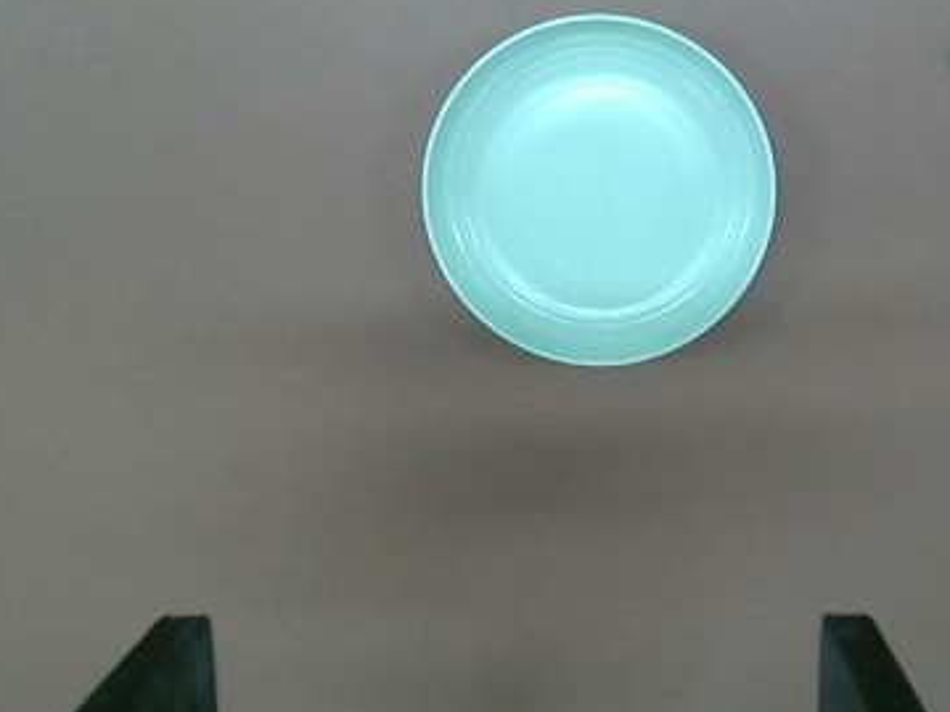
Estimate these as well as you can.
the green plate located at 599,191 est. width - 0.199 m
